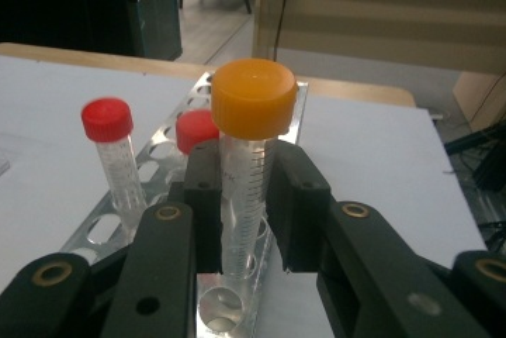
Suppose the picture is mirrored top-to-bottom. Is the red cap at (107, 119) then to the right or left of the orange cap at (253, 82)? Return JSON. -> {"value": "left"}
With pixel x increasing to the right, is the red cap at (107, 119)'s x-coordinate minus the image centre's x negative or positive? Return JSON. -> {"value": "negative"}
